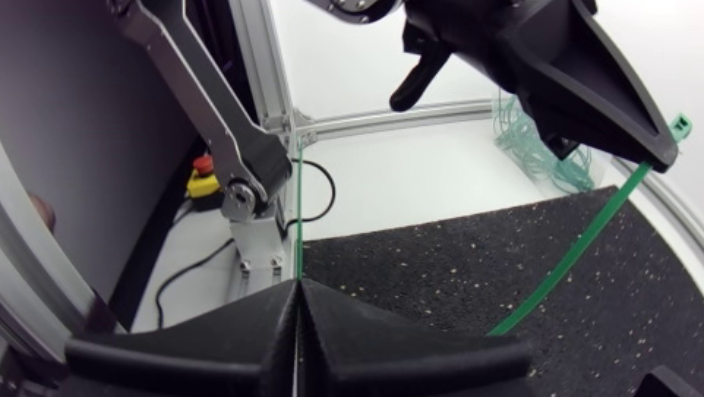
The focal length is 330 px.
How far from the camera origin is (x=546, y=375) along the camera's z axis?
10.27 inches

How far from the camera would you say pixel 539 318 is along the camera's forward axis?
12.50 inches

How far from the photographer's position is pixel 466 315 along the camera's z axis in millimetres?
339

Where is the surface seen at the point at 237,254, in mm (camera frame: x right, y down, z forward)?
(-149, 74, 415)

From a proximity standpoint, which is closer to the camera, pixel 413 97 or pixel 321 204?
pixel 413 97

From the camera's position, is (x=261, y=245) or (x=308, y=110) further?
(x=308, y=110)

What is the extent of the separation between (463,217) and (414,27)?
351 millimetres

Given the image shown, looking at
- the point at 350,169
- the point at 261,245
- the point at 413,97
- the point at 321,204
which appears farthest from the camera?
the point at 350,169

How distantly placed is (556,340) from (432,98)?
62.9 centimetres

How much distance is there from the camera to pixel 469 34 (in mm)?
132

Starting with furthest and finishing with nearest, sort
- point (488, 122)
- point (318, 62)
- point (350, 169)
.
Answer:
1. point (488, 122)
2. point (318, 62)
3. point (350, 169)

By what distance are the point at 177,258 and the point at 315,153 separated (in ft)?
1.200

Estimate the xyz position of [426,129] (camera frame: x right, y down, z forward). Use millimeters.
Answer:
(175, -157, 748)

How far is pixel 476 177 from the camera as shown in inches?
22.52

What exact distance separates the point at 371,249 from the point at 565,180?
1.212 feet

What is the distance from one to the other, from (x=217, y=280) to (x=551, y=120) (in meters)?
0.426

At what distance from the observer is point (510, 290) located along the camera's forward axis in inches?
14.04

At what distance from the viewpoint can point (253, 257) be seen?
0.396 metres

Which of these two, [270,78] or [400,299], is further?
[270,78]

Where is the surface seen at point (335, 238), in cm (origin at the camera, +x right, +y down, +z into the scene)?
(-2.2, 5.5, 46.2)

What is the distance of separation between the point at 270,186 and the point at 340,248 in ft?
0.470

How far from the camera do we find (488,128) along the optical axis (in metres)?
0.730

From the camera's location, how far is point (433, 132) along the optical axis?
2.404ft
